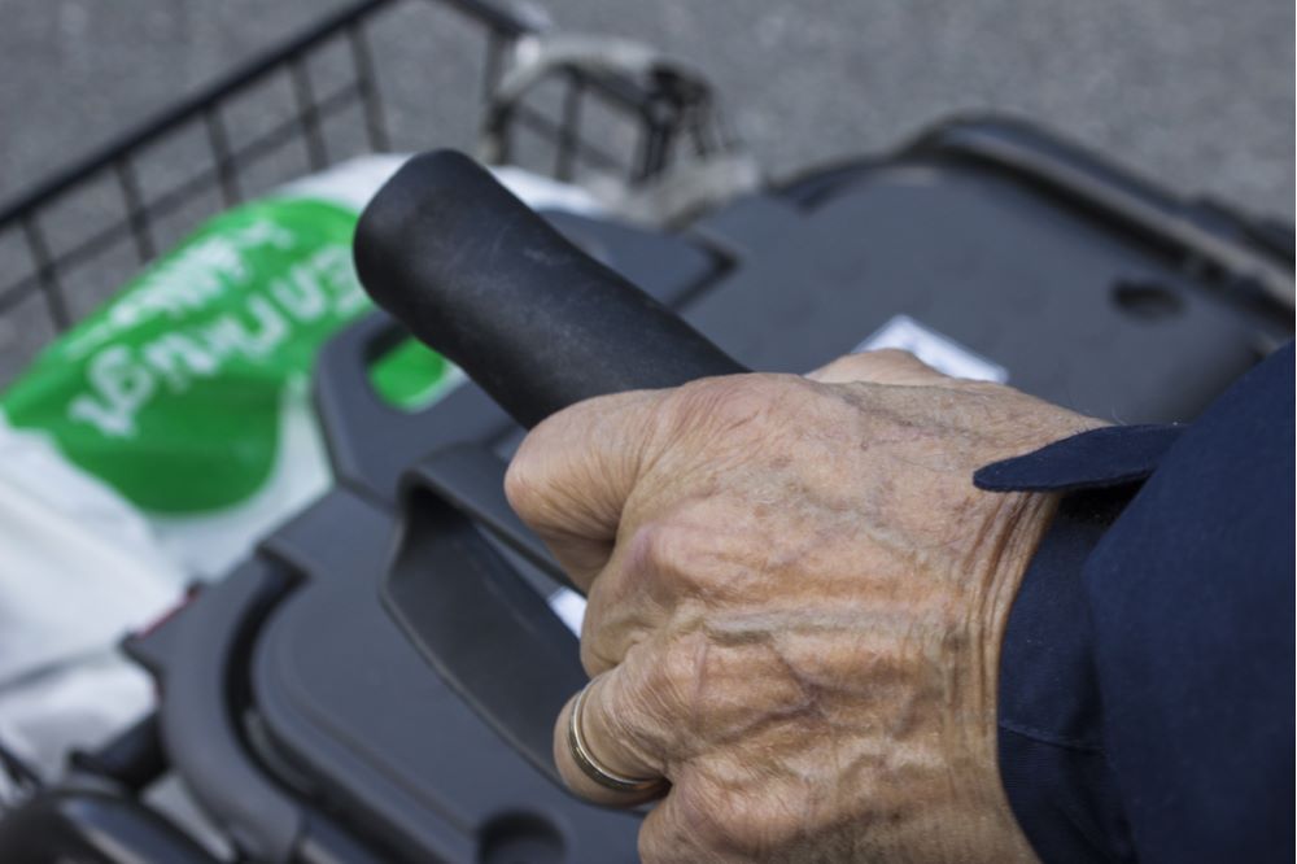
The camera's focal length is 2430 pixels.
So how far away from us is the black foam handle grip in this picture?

17.8 in

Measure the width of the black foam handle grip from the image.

1.2 in

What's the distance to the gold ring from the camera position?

17.2 in

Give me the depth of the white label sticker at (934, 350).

23.5 in

